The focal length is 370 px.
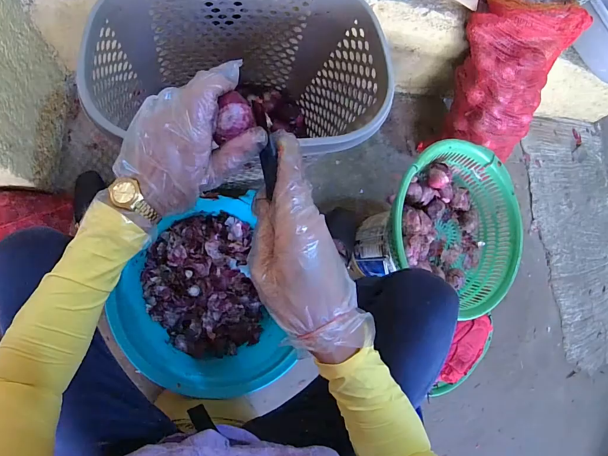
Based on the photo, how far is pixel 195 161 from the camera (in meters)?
0.28

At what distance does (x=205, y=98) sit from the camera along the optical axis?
25.4cm

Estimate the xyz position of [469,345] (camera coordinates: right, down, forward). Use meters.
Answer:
(0.398, 0.277, 0.762)

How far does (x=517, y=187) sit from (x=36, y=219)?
4.550 feet

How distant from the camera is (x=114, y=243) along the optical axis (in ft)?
0.91

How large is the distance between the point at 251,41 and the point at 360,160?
40.1 cm

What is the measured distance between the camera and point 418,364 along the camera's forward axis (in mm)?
392

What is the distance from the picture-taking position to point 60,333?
25.3 cm

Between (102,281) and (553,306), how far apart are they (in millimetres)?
1381

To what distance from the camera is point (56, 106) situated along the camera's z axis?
663mm

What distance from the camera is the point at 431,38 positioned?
28.42 inches

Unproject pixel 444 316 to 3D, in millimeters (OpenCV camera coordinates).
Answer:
(165, 103, 391)

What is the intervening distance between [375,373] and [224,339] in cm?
50.5

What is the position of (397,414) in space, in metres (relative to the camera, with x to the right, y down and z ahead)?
(0.096, 0.176, 0.306)

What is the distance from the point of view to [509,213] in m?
0.68

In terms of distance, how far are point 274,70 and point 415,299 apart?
0.61 metres

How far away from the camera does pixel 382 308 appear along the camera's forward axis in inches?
17.74
